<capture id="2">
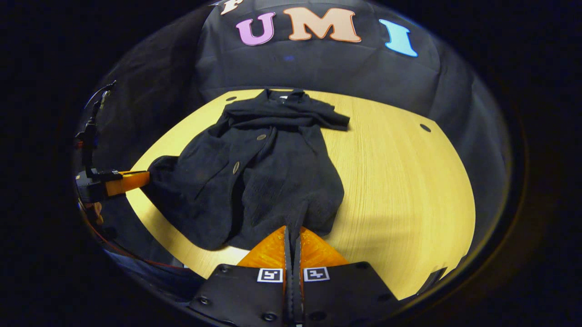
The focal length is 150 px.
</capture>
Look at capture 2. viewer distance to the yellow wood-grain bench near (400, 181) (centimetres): 22.7
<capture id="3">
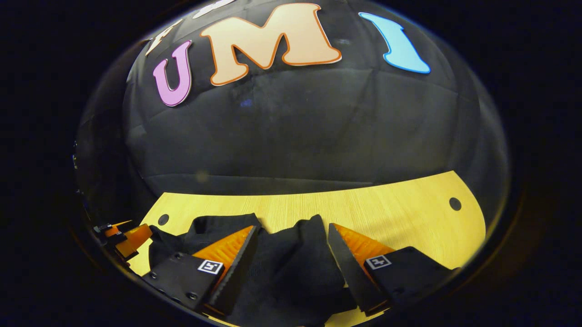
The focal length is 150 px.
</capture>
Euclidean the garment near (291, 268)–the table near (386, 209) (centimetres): 22.8
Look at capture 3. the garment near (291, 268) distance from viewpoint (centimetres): 18.3
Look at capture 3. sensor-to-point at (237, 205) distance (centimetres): 34.0
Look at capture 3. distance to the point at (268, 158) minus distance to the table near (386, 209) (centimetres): 18.8
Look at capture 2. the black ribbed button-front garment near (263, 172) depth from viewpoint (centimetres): 23.5
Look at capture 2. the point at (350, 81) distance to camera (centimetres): 53.9
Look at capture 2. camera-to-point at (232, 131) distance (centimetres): 33.5
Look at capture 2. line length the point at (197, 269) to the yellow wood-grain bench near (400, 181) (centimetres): 38.3
